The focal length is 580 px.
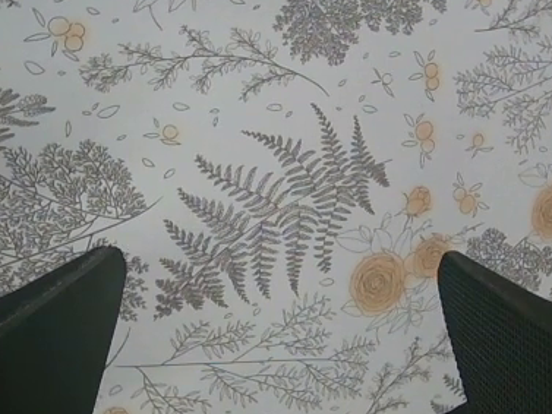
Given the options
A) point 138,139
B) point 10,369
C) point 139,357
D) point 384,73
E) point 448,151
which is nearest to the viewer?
point 10,369

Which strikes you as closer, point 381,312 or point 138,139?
point 138,139

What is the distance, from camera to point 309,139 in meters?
0.324

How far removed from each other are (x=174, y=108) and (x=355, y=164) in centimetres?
11.1

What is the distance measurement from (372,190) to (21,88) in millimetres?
199

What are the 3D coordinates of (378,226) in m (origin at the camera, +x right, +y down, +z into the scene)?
(0.063, 0.012, 0.352)

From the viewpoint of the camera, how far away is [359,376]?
1.205ft

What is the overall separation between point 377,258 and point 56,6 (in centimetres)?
22.6

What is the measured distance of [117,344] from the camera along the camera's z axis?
30.6 cm

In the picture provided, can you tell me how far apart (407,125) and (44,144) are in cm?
20.5

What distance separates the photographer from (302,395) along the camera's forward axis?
354 mm

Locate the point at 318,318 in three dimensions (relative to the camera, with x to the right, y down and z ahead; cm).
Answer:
(2.6, 6.7, 34.8)

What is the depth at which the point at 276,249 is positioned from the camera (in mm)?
329

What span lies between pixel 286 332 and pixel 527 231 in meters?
0.188

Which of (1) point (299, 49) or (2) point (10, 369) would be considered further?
(1) point (299, 49)

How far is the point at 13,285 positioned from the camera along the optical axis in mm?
281

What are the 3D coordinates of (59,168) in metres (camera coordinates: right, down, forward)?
(-0.105, -0.018, 0.279)

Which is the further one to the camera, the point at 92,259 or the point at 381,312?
the point at 381,312

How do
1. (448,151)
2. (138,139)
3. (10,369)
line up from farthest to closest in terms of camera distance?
1. (448,151)
2. (138,139)
3. (10,369)

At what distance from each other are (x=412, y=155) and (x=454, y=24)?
0.084 m

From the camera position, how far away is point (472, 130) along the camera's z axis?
365mm

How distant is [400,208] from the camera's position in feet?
1.166

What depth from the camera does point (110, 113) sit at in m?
0.283
